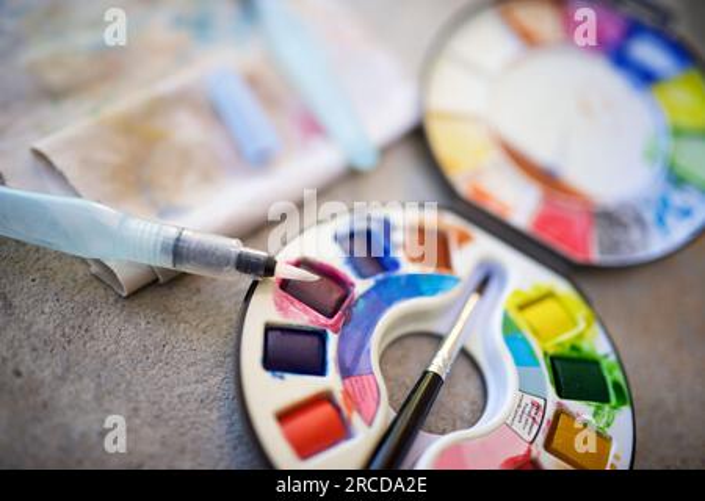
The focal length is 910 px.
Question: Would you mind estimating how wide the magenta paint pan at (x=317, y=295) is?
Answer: 1.9 centimetres.

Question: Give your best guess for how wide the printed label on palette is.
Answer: 0.9 centimetres.

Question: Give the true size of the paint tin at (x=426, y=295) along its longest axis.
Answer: 12.3 centimetres.

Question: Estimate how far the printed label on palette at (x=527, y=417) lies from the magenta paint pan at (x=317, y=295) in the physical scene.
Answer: 7.6 centimetres.

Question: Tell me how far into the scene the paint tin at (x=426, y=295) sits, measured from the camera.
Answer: 30.0 centimetres.

